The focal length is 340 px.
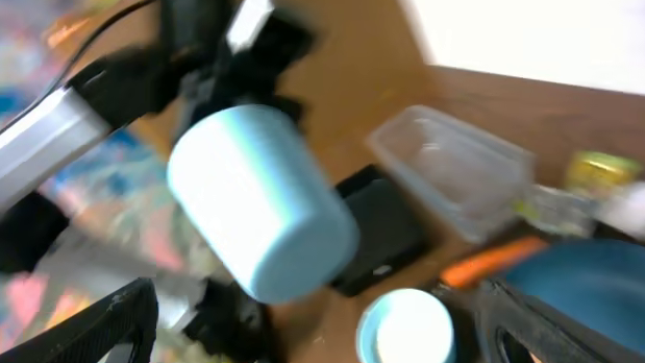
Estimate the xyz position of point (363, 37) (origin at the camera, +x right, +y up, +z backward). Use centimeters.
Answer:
(11.7, 41.5, -96.8)

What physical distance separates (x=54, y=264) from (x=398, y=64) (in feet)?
3.14

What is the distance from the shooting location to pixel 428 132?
733 mm

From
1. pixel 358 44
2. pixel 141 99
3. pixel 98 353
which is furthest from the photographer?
pixel 358 44

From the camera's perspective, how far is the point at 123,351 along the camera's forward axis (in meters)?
0.08

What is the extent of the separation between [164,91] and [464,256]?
450mm

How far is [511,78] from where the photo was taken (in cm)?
77.2

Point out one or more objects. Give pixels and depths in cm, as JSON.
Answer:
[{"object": "carrot", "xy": [490, 263], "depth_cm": 44.8}]

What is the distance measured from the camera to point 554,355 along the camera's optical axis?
0.199 ft

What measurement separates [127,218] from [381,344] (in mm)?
883

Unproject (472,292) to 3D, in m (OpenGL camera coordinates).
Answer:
(0.038, -0.028, -0.086)

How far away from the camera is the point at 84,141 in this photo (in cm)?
30.8

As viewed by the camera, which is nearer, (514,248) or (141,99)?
(141,99)

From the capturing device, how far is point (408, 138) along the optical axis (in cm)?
74.3

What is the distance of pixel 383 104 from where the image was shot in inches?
40.65

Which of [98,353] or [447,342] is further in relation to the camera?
[447,342]

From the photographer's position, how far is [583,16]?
548mm

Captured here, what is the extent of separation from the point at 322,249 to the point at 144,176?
1.00 m
